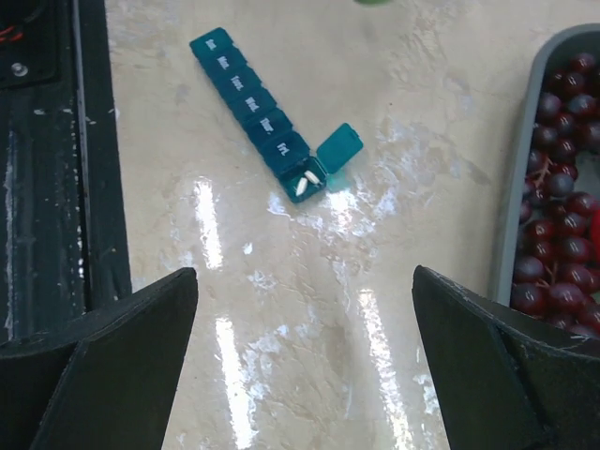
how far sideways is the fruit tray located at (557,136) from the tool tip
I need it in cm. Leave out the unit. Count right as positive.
20.8
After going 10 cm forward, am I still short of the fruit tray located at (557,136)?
Yes
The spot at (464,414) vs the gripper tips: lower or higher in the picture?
Lower
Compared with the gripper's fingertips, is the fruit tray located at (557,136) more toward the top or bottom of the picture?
Top
